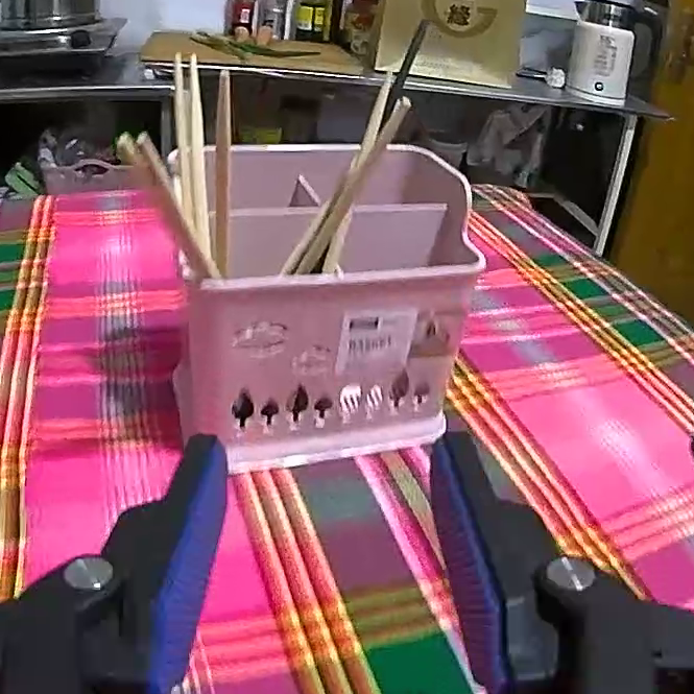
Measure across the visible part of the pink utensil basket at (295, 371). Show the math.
Physical size ≈ 13.8 cm
Opposite edges: (186, 306), (467, 311)
Size in the image = √((467 - 186)² + (311 - 306)²) = 281 px
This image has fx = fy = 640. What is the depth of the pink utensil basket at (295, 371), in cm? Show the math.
Distance = focal length · physical size / size in the image = 640 · 13.8 / 281 = 31.4 cm
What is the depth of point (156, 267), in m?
0.499
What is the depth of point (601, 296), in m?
0.525
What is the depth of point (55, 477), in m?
0.297
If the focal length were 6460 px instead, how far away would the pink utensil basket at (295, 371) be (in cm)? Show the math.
Distance = focal length · physical size / size in the image = 6460 · 13.8 / 281 = 317.3 cm
